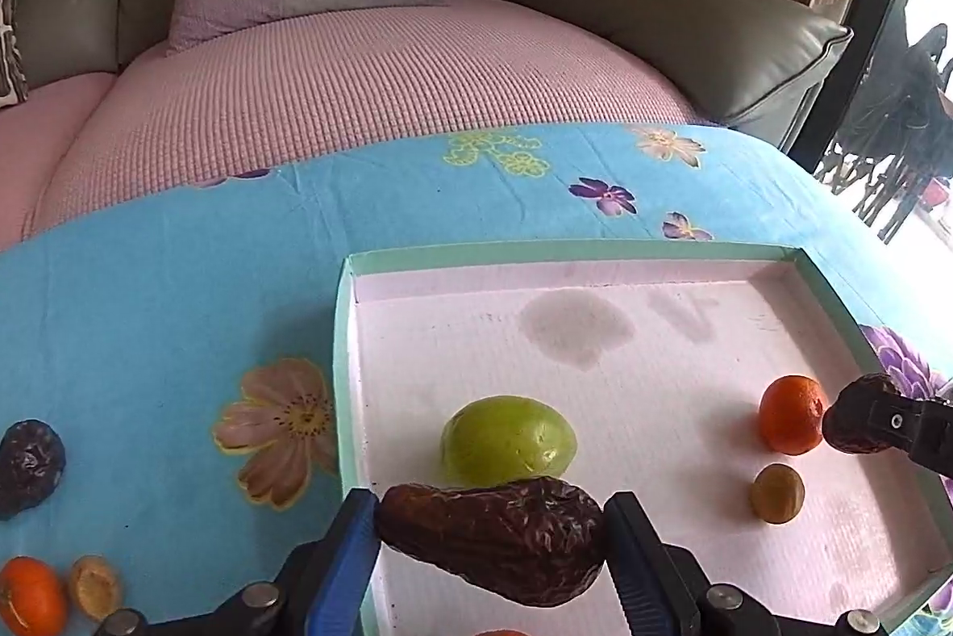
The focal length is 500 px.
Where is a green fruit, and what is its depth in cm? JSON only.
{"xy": [497, 440], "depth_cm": 16.8}
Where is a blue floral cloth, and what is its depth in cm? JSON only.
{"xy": [165, 327], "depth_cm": 22.1}
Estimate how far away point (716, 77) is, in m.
0.488
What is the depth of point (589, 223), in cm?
30.9
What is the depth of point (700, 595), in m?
0.084
